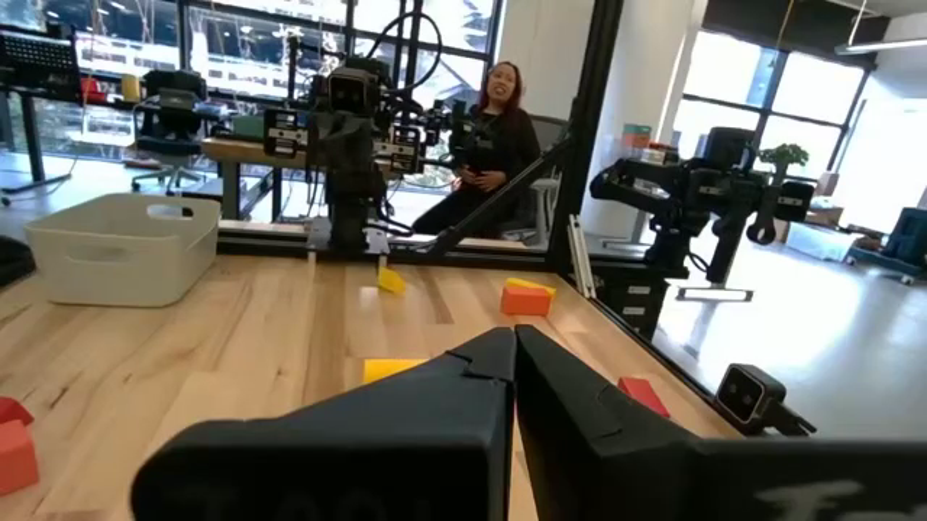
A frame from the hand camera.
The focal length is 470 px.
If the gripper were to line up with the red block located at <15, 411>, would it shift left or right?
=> left
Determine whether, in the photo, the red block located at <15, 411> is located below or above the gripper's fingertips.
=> below
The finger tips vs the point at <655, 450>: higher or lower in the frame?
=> higher
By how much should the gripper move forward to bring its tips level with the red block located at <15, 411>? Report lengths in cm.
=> 16.2
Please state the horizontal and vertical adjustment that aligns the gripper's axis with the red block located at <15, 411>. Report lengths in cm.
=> left: 31.5; down: 14.4
